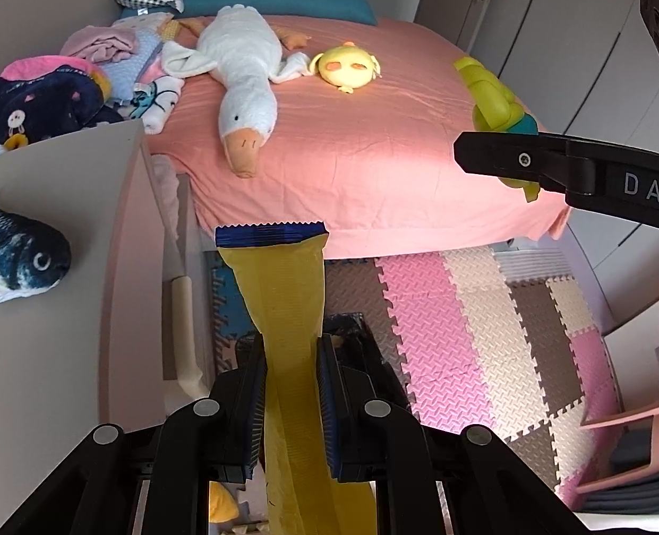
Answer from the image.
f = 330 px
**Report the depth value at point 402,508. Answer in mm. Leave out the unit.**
47

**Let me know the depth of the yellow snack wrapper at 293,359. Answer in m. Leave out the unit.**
0.108

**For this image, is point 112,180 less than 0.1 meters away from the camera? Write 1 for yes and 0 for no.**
0

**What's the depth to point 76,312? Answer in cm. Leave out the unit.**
16.8

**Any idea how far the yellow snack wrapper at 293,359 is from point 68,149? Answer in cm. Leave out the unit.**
32.8

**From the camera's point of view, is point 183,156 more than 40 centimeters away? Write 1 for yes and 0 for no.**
1

